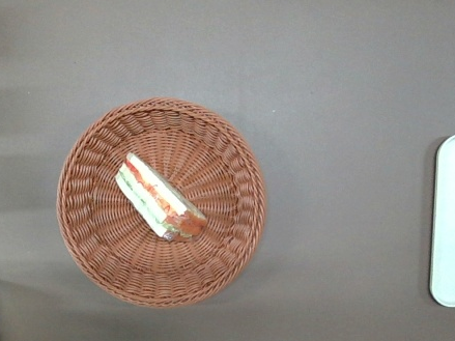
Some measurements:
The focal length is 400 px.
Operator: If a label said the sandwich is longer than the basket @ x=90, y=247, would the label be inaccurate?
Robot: Yes
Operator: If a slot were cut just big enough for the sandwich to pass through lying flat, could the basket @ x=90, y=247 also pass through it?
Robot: No
